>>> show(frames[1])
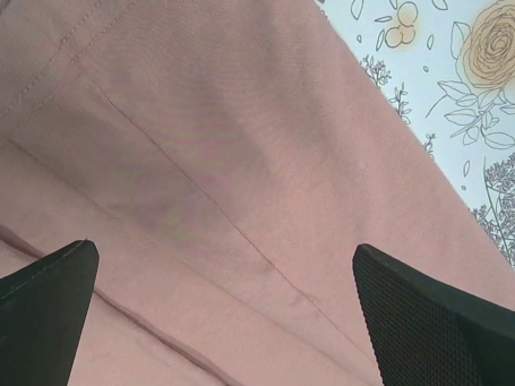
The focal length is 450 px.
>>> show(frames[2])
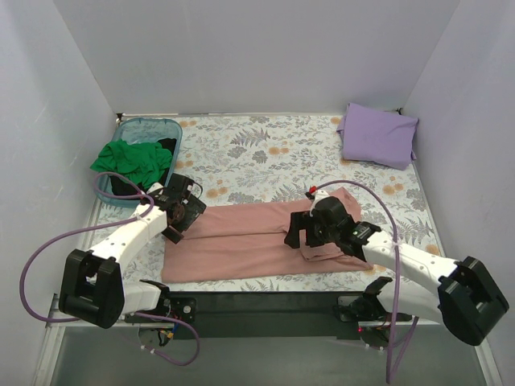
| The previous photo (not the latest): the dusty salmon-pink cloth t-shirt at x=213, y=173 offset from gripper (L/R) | 0.4 centimeters to the left. |
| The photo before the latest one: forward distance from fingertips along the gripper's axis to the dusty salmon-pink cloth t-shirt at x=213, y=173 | 4.7 centimeters. |
